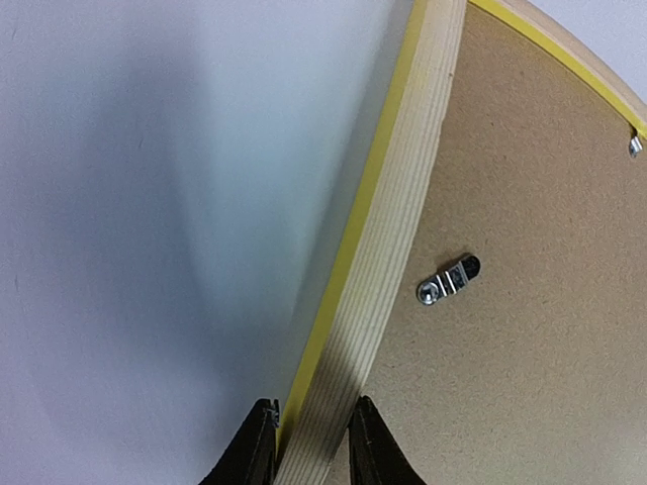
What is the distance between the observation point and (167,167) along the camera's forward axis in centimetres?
10.0

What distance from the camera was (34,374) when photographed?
9.0cm

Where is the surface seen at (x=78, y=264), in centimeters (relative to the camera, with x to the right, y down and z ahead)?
(-7.7, 0.9, 9.5)

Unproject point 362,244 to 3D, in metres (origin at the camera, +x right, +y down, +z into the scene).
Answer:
(0.013, 0.002, 0.089)

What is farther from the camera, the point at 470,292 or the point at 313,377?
the point at 470,292

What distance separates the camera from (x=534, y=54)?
11.5 cm

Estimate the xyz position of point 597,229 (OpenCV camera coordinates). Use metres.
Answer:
(0.126, -0.003, 0.116)

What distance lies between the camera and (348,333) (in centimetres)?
8.6

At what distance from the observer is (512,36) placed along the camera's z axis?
4.49 inches

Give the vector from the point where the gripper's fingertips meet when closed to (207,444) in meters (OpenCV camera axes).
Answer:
(-0.036, 0.018, 0.005)

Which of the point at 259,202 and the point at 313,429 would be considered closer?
the point at 313,429

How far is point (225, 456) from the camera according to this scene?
0.063 metres

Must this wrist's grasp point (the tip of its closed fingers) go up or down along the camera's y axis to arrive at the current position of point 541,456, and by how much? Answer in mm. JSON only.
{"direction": "down", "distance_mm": 47}

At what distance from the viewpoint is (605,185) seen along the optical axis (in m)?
0.118

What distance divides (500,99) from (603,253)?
0.084 meters

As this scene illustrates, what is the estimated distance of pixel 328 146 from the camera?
4.24 inches

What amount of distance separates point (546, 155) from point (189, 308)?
142mm

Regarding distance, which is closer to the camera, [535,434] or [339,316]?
[339,316]

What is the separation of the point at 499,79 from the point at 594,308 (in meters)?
0.107

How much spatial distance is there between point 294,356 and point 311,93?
8.5cm

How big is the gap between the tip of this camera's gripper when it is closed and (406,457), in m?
0.041

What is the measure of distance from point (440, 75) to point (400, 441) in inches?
4.79

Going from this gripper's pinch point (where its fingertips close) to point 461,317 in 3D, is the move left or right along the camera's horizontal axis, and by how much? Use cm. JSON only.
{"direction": "right", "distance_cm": 4.9}

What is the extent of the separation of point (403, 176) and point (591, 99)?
12.4cm

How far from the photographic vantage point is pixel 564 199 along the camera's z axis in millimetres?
113
